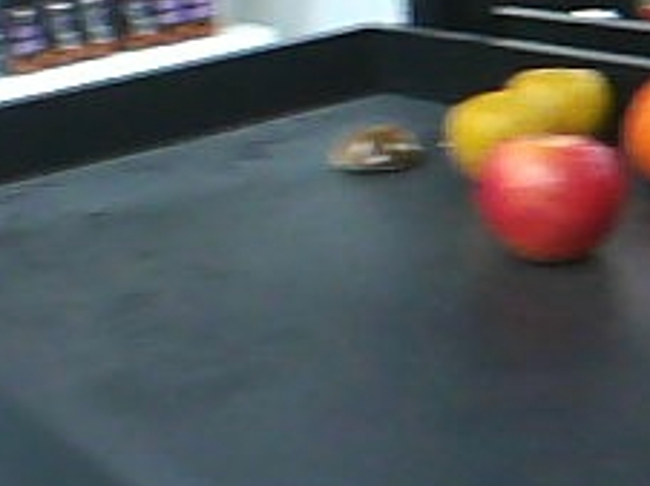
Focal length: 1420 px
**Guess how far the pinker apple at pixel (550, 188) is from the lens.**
96.3 centimeters.

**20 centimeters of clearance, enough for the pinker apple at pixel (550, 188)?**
Yes.

